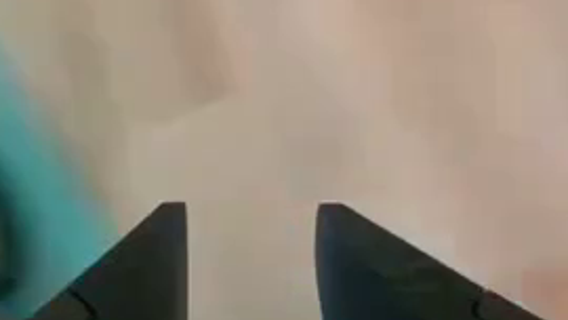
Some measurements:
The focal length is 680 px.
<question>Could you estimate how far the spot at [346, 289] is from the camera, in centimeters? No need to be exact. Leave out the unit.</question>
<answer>9</answer>
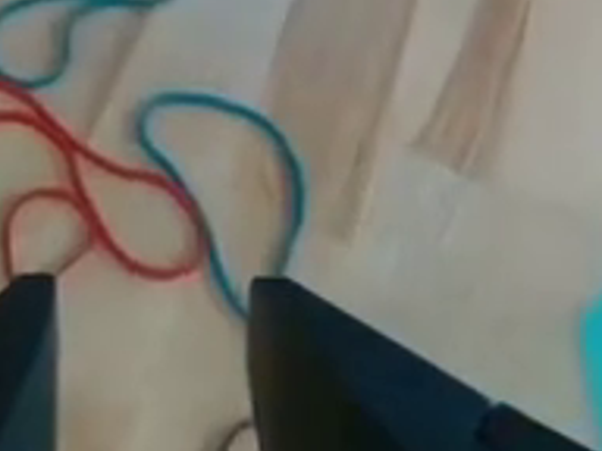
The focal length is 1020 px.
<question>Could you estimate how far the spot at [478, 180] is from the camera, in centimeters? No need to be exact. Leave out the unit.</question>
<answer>36</answer>
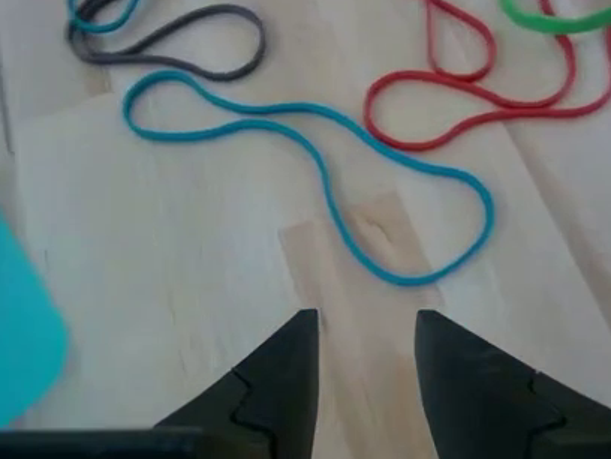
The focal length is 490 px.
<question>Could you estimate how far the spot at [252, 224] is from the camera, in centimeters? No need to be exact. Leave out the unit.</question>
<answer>17</answer>
